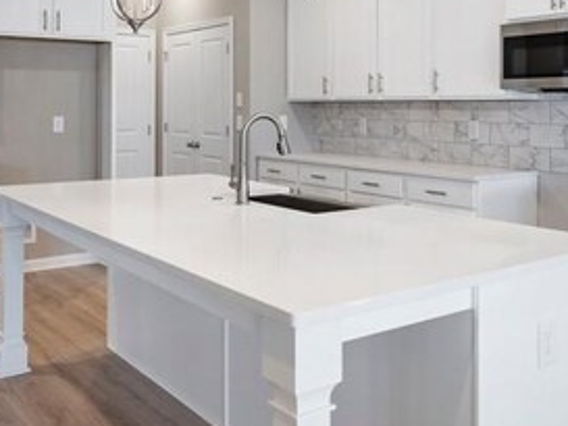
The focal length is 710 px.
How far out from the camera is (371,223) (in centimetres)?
245

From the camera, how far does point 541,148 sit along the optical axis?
430cm

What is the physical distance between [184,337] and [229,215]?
2.42 feet

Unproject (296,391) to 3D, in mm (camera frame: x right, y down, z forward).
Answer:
(25, 361, 1537)

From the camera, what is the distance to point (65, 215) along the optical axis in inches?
102

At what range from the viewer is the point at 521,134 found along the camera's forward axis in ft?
14.5

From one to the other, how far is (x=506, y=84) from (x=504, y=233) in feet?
6.59

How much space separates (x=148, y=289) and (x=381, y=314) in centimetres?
190

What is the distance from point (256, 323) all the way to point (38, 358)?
2.40 m

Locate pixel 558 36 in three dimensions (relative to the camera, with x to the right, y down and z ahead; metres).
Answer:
(1.46, -0.94, 3.66)

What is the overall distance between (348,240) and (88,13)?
3.69 m

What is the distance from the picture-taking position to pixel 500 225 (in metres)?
2.40

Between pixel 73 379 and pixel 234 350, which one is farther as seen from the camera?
pixel 73 379

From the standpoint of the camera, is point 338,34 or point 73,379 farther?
point 338,34

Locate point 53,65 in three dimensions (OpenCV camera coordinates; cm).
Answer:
(-182, -117, 539)

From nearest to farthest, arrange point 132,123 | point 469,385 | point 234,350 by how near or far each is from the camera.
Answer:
point 469,385
point 234,350
point 132,123

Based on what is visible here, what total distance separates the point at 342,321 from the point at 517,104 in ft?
10.7

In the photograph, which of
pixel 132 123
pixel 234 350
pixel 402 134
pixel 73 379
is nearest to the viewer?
pixel 234 350

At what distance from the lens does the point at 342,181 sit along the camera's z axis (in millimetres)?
4892

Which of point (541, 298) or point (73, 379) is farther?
point (73, 379)

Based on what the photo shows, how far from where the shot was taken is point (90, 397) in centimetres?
322

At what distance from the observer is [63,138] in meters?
5.52

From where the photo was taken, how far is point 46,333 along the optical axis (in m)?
4.05
